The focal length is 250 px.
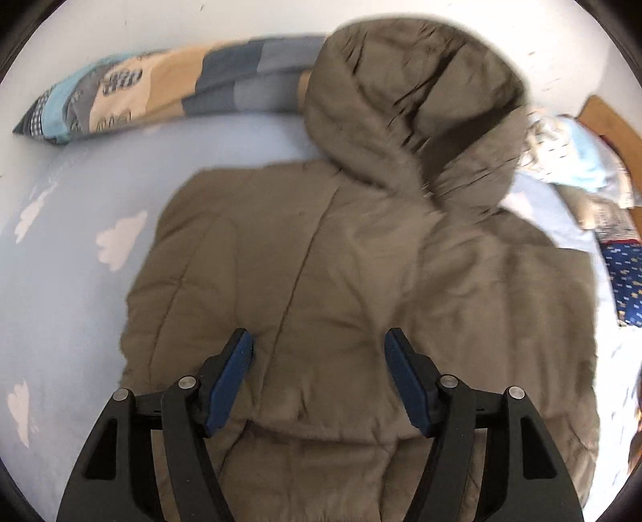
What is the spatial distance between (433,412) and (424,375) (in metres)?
0.017

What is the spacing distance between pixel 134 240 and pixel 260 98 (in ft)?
1.002

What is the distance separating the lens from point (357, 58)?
184 mm

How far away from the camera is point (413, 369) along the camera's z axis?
0.269 ft

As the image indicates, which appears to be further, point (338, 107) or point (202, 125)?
point (202, 125)

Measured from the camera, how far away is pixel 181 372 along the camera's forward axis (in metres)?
0.102

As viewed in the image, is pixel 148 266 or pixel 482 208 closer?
pixel 148 266

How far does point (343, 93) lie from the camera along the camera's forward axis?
203 millimetres

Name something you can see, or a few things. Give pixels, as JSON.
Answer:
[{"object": "large olive-brown quilted hooded jacket", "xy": [341, 281]}, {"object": "light blue sheet", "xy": [72, 281]}]

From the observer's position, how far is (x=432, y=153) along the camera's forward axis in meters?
0.277

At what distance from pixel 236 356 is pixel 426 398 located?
7.5 centimetres

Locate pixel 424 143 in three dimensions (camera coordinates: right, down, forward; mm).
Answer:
(139, -164, 275)

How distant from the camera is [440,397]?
0.224 ft

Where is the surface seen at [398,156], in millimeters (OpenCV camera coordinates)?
(86, -120, 239)

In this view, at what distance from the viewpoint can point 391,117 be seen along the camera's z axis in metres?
0.258

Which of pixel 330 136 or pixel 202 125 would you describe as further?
pixel 202 125

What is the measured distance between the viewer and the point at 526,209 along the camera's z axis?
325 mm

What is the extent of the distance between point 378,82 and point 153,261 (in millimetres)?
282
